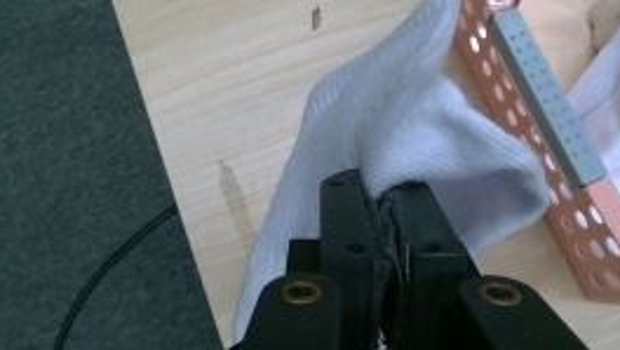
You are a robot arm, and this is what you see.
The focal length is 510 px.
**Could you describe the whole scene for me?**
A black gripper is holding a pale, ribbed piece of fabric that looks like a sock above a light wooden table. To the right is a pinkish-orange basket with round holes and a grey handle, with more fabric in it. On the left, a black cable lies on a dark carpeted floor.

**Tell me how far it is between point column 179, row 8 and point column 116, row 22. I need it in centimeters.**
82.2

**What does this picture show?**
It shows a black gripper pinching a whitish piece of ribbed fabric over a wooden table, next to a perforated basket.

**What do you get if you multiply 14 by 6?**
84

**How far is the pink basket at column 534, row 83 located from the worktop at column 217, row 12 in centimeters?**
19.3

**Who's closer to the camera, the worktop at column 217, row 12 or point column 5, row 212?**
worktop at column 217, row 12

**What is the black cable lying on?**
The black cable is lying on the dark carpet.

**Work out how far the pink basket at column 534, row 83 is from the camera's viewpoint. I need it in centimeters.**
20.2

